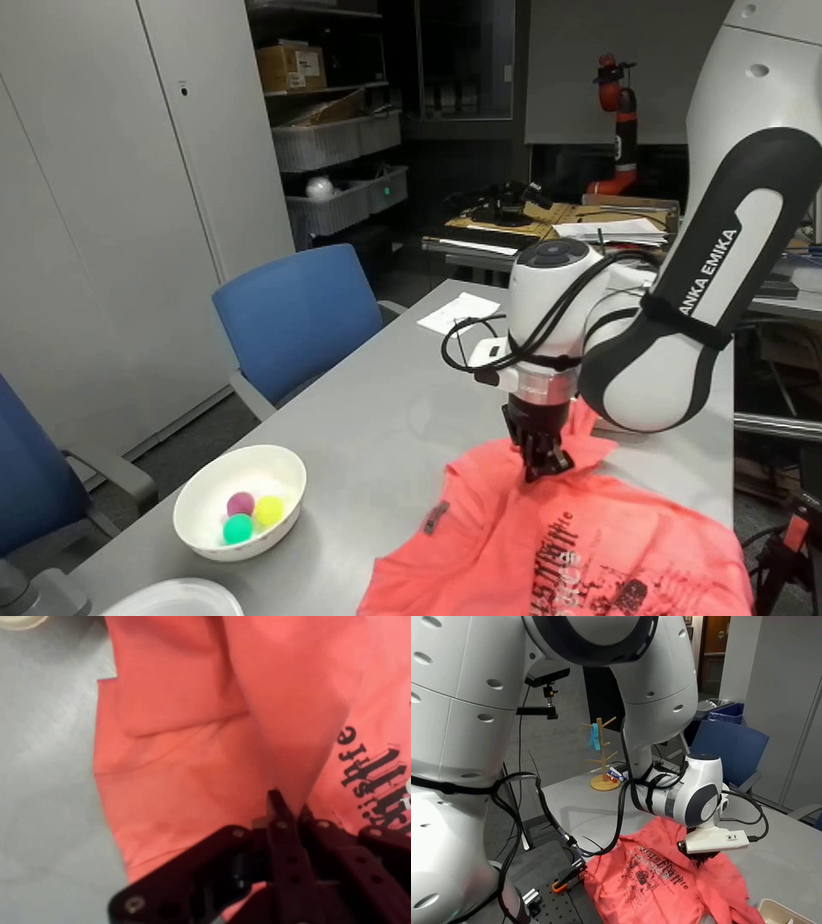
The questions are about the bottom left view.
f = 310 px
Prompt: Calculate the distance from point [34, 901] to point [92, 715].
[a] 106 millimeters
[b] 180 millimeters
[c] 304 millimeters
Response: [b] 180 millimeters

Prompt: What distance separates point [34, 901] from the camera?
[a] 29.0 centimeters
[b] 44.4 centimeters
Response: [a] 29.0 centimeters

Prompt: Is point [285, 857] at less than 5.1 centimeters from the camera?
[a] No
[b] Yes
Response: [a] No

